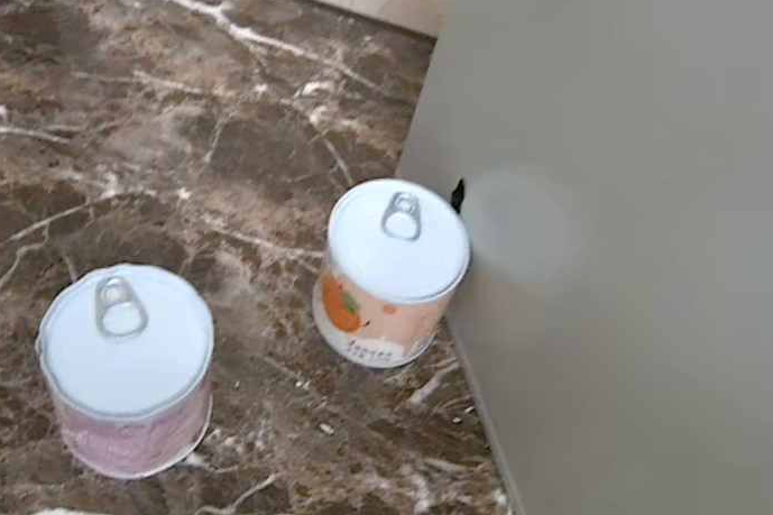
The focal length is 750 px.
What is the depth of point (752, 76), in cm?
22.0
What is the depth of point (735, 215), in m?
0.23
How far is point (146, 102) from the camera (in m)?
0.49
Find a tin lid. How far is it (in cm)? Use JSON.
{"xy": [130, 330], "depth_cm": 33.9}
